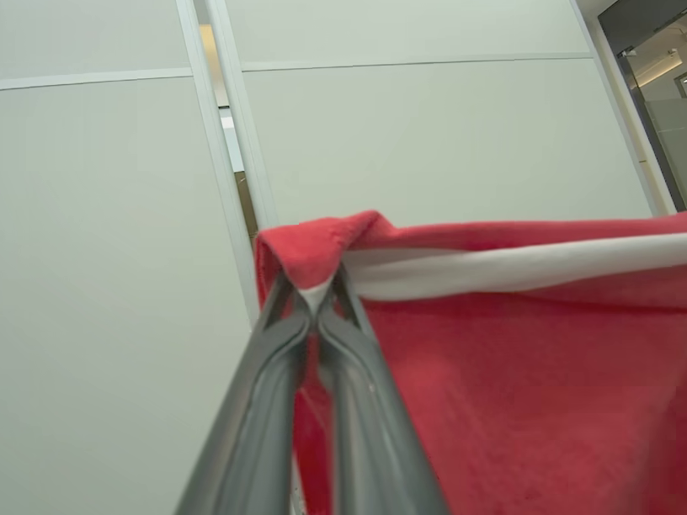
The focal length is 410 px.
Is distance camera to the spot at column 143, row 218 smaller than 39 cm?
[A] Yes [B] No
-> B
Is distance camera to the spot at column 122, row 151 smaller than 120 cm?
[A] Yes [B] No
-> A
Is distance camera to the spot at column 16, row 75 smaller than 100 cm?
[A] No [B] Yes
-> B
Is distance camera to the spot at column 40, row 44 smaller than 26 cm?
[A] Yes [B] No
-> B
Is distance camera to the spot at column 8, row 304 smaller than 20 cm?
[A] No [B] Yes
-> A
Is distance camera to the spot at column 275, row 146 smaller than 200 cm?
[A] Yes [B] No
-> A
